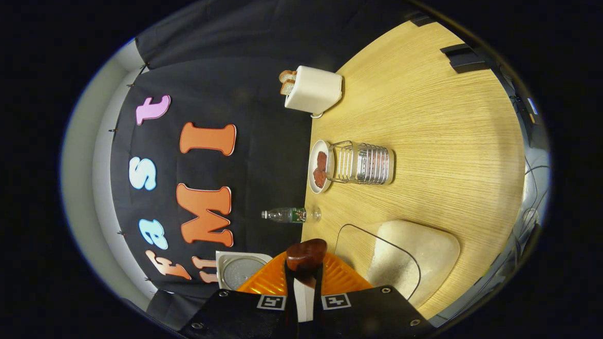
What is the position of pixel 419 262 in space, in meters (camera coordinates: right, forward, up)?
(0.166, 0.148, -0.144)

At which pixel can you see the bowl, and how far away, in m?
[321, 167], 0.591 m

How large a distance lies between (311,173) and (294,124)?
308 millimetres

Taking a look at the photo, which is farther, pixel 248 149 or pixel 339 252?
pixel 248 149

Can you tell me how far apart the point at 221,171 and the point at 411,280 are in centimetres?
80.4

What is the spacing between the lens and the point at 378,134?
1.018 ft

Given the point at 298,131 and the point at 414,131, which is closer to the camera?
the point at 414,131

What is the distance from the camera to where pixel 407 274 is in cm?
15.9

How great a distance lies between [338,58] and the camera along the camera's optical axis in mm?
646

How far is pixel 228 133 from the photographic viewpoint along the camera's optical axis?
71.7 centimetres

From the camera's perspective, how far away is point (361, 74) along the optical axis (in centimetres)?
34.4

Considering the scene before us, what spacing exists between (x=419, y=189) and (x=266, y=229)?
75.3 cm

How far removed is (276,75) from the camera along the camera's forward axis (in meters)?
0.729

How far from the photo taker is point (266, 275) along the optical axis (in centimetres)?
8.5

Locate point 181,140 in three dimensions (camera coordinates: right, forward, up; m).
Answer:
(-0.596, 0.646, 0.172)

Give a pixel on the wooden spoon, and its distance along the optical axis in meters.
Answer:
(306, 256), 0.095 meters

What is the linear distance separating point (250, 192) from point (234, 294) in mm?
732

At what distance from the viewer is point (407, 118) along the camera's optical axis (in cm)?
22.8

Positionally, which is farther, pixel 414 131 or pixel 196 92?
pixel 196 92
